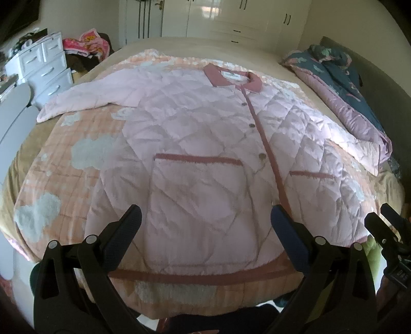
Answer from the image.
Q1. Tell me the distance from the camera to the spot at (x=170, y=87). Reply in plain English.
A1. Around 407mm.

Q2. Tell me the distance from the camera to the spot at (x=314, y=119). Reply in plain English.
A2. Around 425mm.

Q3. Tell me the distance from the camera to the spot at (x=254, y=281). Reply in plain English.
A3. Around 185mm.

